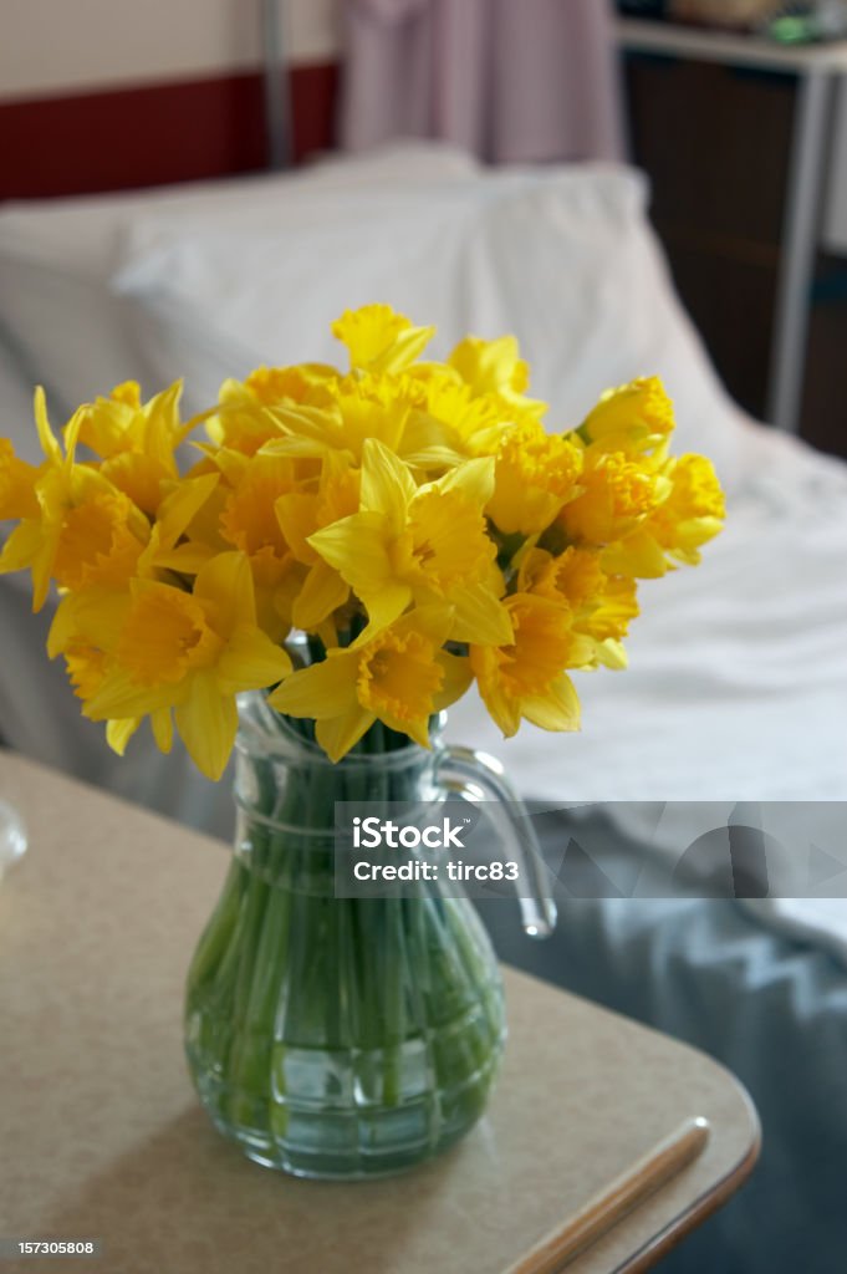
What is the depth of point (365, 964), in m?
0.752
